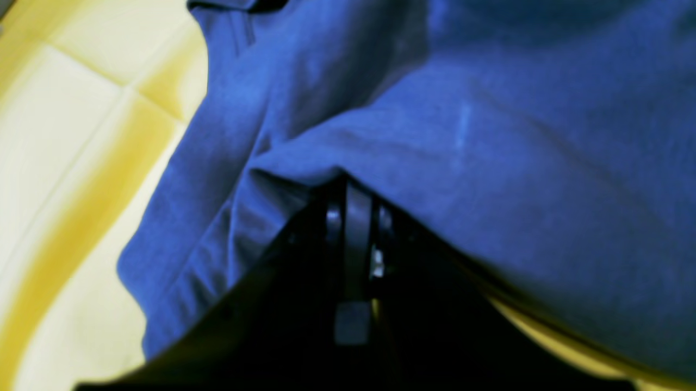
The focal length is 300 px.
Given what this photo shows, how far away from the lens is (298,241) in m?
0.082

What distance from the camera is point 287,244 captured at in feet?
0.263
